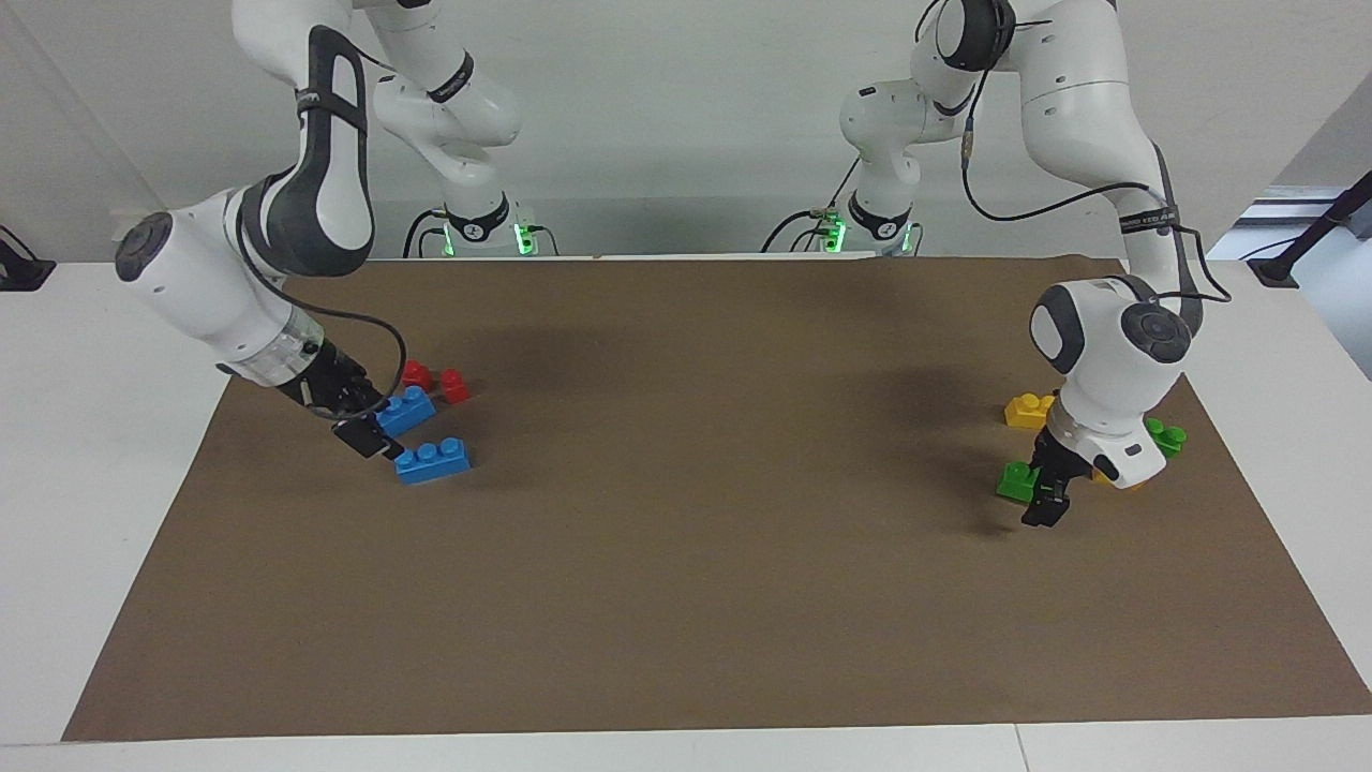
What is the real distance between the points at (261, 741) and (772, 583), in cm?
64.1
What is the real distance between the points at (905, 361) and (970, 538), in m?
0.32
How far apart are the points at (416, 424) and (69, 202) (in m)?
1.61
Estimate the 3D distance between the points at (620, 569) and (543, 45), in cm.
124.9
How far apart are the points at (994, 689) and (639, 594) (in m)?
0.46
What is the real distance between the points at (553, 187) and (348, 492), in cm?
116.2
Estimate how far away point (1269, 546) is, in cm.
93.7
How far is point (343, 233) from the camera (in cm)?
63.0
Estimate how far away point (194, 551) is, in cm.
89.6
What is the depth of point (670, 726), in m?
0.78
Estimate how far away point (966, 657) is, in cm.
83.6
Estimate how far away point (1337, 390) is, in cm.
110.6
